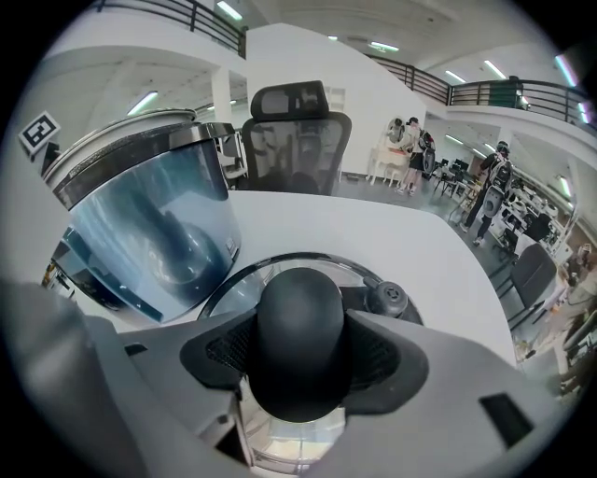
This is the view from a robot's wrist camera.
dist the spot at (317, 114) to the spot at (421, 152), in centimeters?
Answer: Approx. 295.6 centimeters
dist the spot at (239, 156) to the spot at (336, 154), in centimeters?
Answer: Approx. 212.6 centimeters
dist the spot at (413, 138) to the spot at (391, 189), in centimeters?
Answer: Approx. 121.2 centimeters
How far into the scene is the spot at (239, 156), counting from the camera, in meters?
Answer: Approx. 1.982 meters
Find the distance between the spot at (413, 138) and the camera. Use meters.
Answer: Approx. 2.074 meters
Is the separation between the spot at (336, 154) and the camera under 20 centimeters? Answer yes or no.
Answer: No
